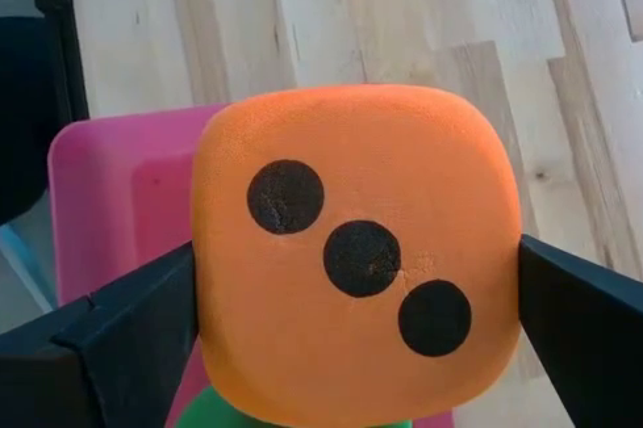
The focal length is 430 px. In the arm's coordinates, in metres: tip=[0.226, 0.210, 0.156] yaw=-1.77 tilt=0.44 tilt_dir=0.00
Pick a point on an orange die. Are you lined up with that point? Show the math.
Orange die: pixel (355, 251)
Going straight down, the gripper lands at: (368, 260)
Gap right in the picture ~ -0.003 m
Gap up in the picture ~ 0.004 m
Picture right, in the arm's axes = (cos(yaw), sin(yaw)) = (cos(-1.77), sin(-1.77)) = (-0.198, -0.980)
Picture up, in the arm's axes = (-sin(yaw), cos(yaw)) = (0.980, -0.198)
Move = gap right * picture right + gap up * picture up = -0.003 * (-0.198, -0.980) + 0.004 * (0.980, -0.198) = (0.005, 0.002) m
Goal = tip + move = (0.226, 0.210) + (0.005, 0.002) = (0.231, 0.212) m
Distance to move = sqrt(0.005**2 + 0.002**2) = 0.005 m
Lined up (within 0.02 m)? 0.005 < 0.02, so yes
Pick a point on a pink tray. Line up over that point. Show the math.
Pink tray: pixel (124, 198)
Going straight down, the gripper lands at: (368, 260)
Gap right in the picture ~ -0.155 m
Gap up in the picture ~ 0.023 m
Picture right, in the arm's axes = (cos(yaw), sin(yaw)) = (cos(-1.77), sin(-1.77)) = (-0.198, -0.980)
Picture up, in the arm's axes = (-sin(yaw), cos(yaw)) = (0.980, -0.198)
Move = gap right * picture right + gap up * picture up = -0.155 * (-0.198, -0.980) + 0.023 * (0.980, -0.198) = (0.053, 0.147) m
Goal = tip + move = (0.226, 0.210) + (0.053, 0.147) = (0.279, 0.357) m
Distance to move = sqrt(0.053**2 + 0.147**2) = 0.156 m
Lined up to begin with (within 0.02 m)? 0.156 >= 0.02, so no
